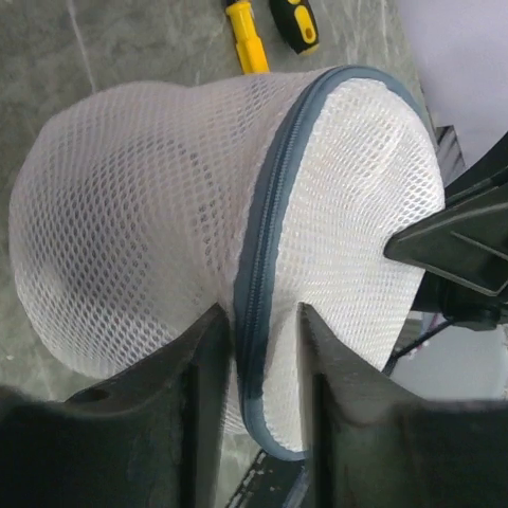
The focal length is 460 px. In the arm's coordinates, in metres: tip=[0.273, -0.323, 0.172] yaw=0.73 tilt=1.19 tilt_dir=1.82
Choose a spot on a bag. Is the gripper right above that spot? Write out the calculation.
Bag: pixel (225, 191)
Where the gripper would land: (56, 300)
Gap right in the picture ≈ -0.021 m, ignoring height (the point only appears right of the landing spot because of the viewpoint)
Gap up in the picture ≈ 0.035 m
Picture right, in the arm's axes = (cos(yaw), sin(yaw)) = (cos(0.73), sin(0.73)) = (0.745, 0.667)
Picture up, in the arm's axes = (-sin(yaw), cos(yaw)) = (-0.667, 0.745)
Move = gap right × picture right + gap up × picture up = -0.021 × (0.745, 0.667) + 0.035 × (-0.667, 0.745) = (-0.039, 0.012) m
New position = tip + move = (0.273, -0.323) + (-0.039, 0.012) = (0.234, -0.311) m
Length of the move = √((-0.039)² + 0.012²) = 0.041 m
Lined up (within 0.02 m)? 0.041 ≥ 0.02, so no
